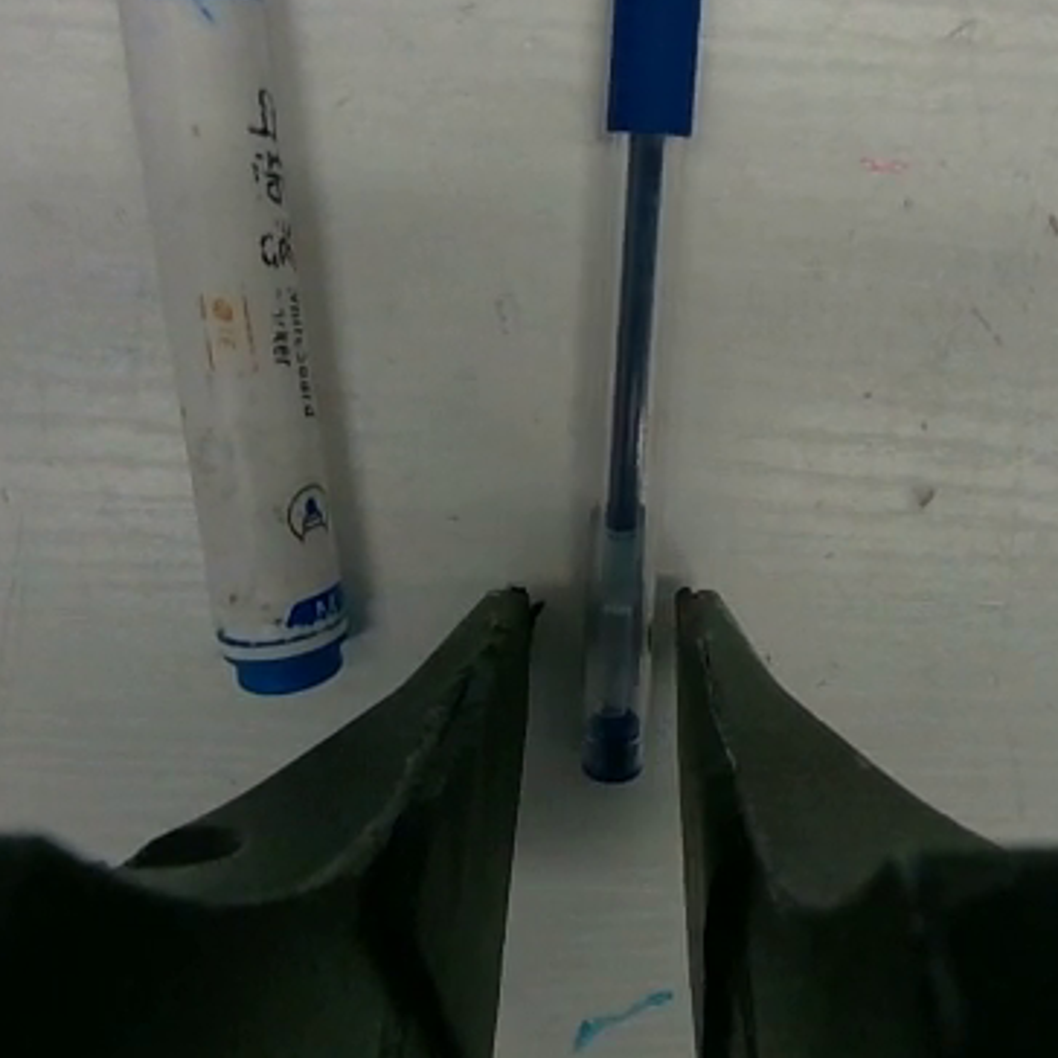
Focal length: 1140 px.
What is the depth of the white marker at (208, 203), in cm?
12.3
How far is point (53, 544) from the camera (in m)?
0.14
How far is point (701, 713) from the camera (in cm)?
10.5
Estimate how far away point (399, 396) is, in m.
0.14
